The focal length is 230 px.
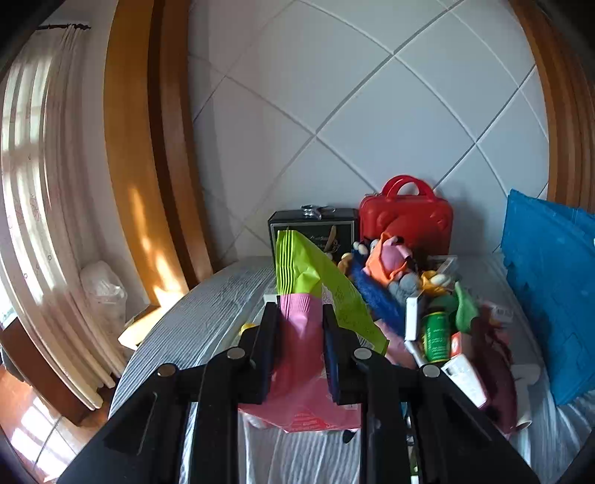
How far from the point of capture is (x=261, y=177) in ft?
2.50

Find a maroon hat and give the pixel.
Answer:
(498, 372)

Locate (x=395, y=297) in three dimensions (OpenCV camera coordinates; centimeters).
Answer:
(18.8, 8.6, 40.2)

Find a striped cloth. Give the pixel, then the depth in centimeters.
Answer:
(208, 324), 55.2 centimeters

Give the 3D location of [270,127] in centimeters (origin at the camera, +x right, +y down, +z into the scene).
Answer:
(-8.9, -41.6, 68.2)

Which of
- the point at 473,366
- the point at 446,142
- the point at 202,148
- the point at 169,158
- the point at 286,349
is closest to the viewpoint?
the point at 286,349

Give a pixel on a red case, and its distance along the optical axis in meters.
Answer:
[407, 219], 0.578 meters

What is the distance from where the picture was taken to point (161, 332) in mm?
519

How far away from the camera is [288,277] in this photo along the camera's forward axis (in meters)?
0.11

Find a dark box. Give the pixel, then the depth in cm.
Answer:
(316, 227), 68.5 cm

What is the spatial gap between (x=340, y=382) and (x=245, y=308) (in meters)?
0.57

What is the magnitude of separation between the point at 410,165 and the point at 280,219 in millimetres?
472

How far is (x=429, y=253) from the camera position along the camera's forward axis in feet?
1.99

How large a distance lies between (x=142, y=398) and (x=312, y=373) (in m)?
0.07

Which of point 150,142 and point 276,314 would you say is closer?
point 276,314

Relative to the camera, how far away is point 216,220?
0.86 meters

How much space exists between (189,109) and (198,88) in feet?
0.33

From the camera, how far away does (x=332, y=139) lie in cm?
67.1

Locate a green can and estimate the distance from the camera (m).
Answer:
(435, 335), 0.300 m

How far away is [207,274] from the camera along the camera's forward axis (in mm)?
852

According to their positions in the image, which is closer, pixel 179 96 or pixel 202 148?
pixel 179 96

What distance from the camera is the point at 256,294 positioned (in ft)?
2.16
